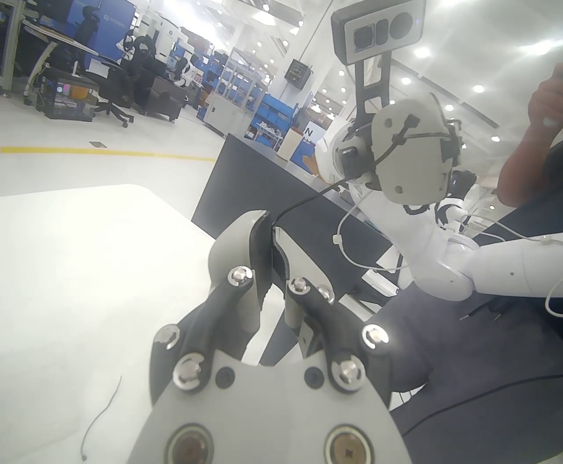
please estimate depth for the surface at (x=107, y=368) 26.8 cm
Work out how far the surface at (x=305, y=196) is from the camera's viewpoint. 74.1 cm
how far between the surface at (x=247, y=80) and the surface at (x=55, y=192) 561.0 cm
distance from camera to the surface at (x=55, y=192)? 45.3 cm
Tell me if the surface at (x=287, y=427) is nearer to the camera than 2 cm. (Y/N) N
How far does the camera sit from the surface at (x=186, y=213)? 196.5 cm
